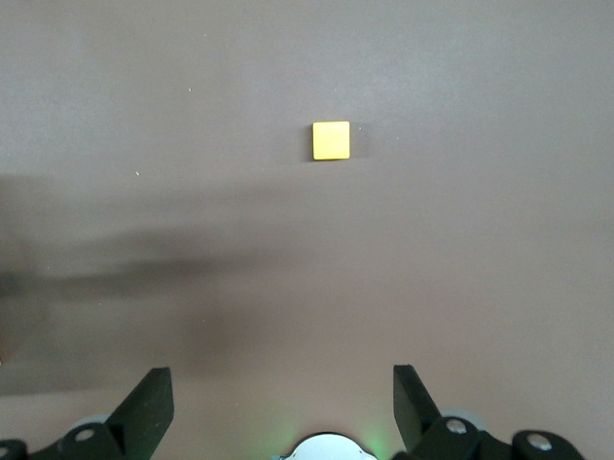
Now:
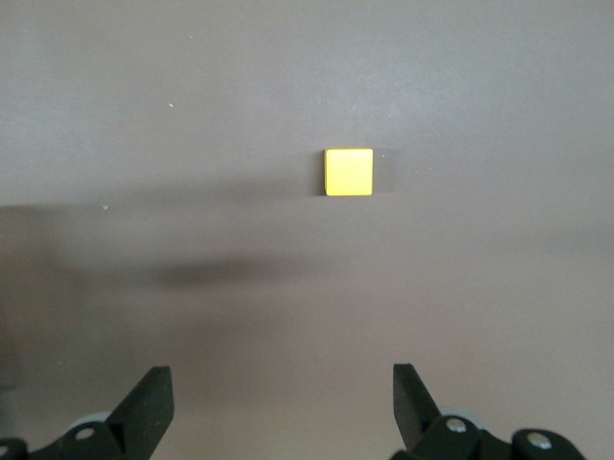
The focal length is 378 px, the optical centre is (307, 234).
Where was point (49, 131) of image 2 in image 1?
[92, 112]
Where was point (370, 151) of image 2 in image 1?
[347, 123]
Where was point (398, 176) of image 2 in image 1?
[372, 145]
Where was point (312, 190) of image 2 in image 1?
[303, 157]
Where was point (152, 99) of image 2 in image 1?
[174, 85]
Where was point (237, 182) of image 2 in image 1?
[243, 151]
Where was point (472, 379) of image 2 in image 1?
[437, 314]
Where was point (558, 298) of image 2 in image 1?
[505, 244]
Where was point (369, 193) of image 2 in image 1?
[347, 156]
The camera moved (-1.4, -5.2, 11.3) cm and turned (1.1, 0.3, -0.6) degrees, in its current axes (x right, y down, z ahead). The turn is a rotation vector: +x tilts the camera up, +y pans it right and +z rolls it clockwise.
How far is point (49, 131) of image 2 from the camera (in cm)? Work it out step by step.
Same point in image 1: (92, 112)
Lens distortion: small
Corrected for the turn = (92, 112) rotated by (-1.1, -0.3, 0.6) degrees = (92, 117)
Disparity in x = 92 − 49 = 43 px
Pixels from centre = 92 − 307 = -215 px
Depth = (focal length × move right − pixels from centre × move ahead) ÷ disparity = (378 × (-1.4) − (-215) × 11.3) ÷ 43 = (-529.2 − (-2429.5)) ÷ 43 = 1900.3 ÷ 43 = 44.2 cm
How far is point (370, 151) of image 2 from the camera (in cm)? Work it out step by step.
Same point in image 1: (347, 123)
Lens distortion: small
Corrected for the turn = (347, 123) rotated by (-1.1, -0.3, 0.6) degrees = (346, 131)
Disparity in x = 346 − 370 = -24 px
Pixels from centre = 346 − 307 = 39 px
Depth = (focal length × move right − pixels from centre × move ahead) ÷ disparity = (378 × (-1.4) − 39 × 11.3) ÷ (-24) = (-529.2 − 440.7) ÷ (-24) = -969.9 ÷ (-24) = 40.4 cm
